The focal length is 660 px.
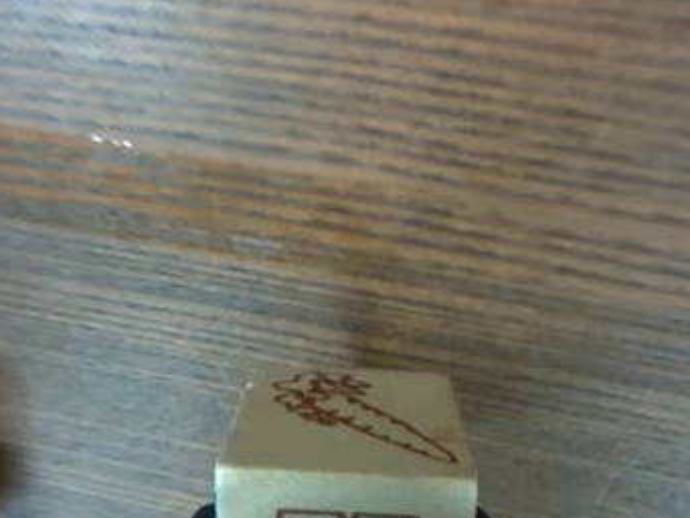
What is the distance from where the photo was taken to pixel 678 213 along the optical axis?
103 millimetres

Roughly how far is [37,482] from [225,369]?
0.06m

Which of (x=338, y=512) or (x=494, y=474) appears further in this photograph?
(x=494, y=474)

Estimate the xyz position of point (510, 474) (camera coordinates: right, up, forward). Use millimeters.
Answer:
(32, -41, 122)

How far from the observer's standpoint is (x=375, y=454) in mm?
83

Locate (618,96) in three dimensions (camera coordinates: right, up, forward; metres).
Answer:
(0.041, 0.024, 0.099)

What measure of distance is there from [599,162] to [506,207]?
1.6 cm

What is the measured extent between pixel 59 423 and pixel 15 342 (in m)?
0.02

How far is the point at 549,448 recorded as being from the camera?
119mm

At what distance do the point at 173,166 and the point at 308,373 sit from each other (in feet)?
0.14

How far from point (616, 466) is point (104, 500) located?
106mm

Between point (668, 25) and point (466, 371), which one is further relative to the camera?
point (466, 371)

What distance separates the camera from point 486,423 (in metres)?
0.12

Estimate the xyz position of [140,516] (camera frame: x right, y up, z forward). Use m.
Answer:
(-0.045, -0.057, 0.140)

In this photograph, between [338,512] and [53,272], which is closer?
[338,512]

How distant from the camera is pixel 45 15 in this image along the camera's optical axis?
0.362 feet

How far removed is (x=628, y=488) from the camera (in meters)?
0.12

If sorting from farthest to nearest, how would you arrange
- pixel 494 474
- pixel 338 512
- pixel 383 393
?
pixel 494 474
pixel 383 393
pixel 338 512

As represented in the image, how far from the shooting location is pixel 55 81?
11.4 cm

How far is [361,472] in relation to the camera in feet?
0.26

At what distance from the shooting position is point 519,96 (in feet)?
0.33

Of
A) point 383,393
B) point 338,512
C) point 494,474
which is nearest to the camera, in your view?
point 338,512
